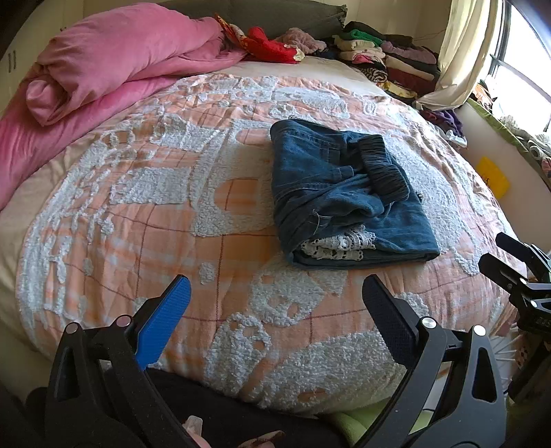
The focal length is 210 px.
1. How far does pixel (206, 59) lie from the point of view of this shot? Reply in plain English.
Maybe 58.8 cm.
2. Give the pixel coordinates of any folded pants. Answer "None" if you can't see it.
(344, 193)
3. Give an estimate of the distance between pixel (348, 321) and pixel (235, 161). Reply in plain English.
Roughly 22.2 cm.
